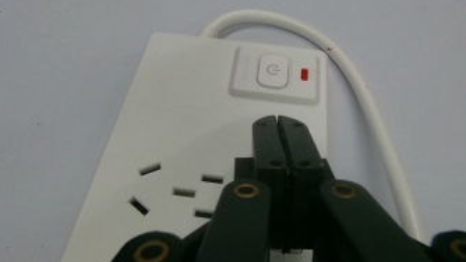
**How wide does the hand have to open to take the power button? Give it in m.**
About 0.013 m across.

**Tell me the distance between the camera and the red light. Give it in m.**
Roughly 0.133 m from the viewpoint.

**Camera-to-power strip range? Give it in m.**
Depth: 0.118 m.

